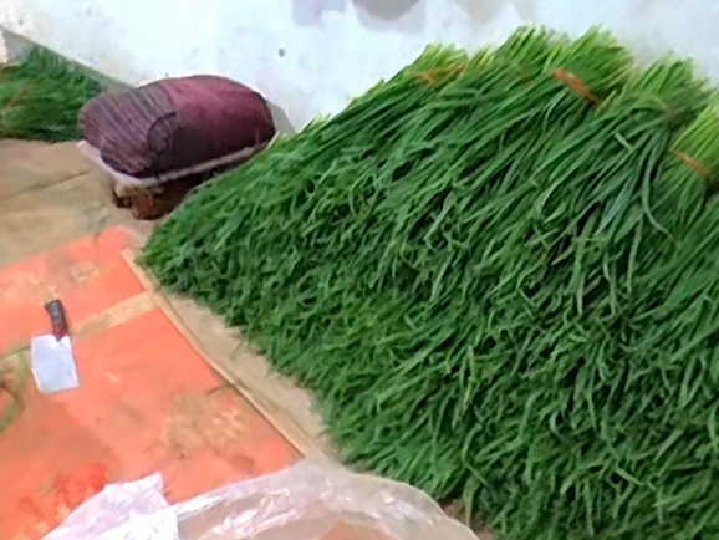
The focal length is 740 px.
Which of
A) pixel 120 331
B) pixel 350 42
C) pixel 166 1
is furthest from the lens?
pixel 166 1

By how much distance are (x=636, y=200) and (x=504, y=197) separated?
0.176m

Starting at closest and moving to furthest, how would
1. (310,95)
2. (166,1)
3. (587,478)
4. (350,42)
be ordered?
(587,478)
(350,42)
(310,95)
(166,1)

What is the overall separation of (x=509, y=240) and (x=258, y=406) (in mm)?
534

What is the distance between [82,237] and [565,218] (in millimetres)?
1120

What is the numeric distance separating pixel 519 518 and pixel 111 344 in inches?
30.71

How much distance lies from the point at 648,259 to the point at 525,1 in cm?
60.5

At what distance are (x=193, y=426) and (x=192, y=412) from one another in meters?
0.026

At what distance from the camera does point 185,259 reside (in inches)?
58.03

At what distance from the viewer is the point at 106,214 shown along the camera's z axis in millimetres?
1875

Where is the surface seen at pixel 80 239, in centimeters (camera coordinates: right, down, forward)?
(-61.4, -6.7, 163.0)

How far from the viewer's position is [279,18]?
169.0cm

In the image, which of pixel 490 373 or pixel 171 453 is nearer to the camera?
pixel 490 373

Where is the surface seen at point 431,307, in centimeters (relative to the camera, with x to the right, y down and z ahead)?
(10.4, 5.5, 108.0)

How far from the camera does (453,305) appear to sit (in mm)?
1056

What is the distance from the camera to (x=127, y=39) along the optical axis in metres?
2.140

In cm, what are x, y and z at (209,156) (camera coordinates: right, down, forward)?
(-34.7, -26.4, 171.8)

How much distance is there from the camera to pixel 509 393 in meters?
1.011

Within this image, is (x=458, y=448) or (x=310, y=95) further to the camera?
(x=310, y=95)

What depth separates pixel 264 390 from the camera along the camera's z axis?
127.7 centimetres

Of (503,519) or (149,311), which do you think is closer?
(503,519)

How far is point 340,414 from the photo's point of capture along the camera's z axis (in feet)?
3.929

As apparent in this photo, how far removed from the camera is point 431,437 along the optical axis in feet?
3.501
